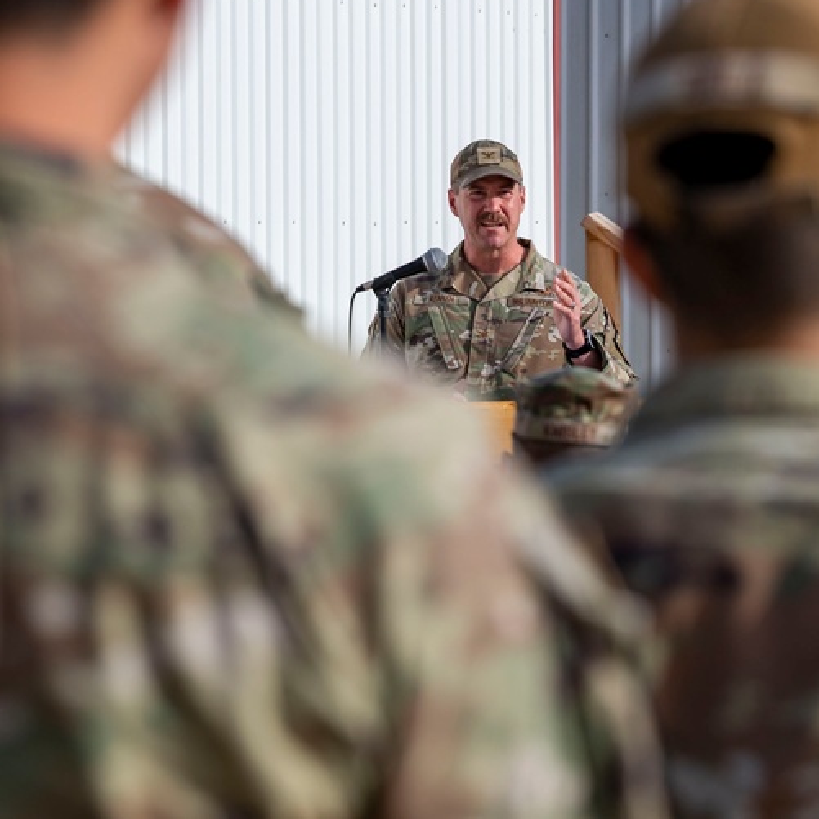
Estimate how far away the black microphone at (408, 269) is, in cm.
1784.5
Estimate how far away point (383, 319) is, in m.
17.642
